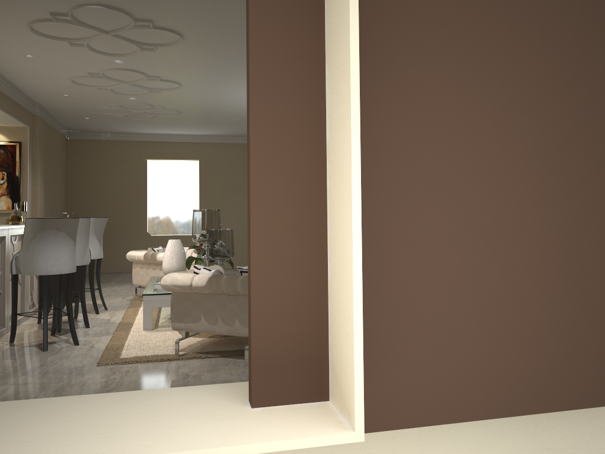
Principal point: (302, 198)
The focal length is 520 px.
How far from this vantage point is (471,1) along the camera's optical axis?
3.32ft

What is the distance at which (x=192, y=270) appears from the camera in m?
3.76

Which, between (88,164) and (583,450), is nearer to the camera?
(583,450)

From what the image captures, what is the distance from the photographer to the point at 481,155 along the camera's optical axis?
1006 mm

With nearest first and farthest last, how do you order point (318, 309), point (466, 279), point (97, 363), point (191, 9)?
point (318, 309), point (466, 279), point (97, 363), point (191, 9)

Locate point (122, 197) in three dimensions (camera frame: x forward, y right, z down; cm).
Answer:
(901, -310, -2)

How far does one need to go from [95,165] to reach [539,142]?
349 inches

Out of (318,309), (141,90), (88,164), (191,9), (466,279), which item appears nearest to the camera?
(318,309)

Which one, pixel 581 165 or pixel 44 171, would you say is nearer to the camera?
pixel 581 165

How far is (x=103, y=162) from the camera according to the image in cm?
896

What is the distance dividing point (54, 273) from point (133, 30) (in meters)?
1.92

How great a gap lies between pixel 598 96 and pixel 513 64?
0.67ft

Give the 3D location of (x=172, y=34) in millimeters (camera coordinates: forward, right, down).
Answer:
(4134, -1025, -1298)

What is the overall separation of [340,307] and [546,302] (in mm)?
452

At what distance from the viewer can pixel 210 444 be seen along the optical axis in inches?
29.5

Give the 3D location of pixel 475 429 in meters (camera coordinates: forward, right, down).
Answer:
(1.13, 0.37, 0.50)

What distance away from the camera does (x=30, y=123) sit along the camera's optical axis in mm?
6559

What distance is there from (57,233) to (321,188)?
3.35 m

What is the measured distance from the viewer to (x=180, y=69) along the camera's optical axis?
511 cm

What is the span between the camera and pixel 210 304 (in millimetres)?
3462

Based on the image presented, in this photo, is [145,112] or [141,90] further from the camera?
[145,112]

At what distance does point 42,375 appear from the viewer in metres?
3.12

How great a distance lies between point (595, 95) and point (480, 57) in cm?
27
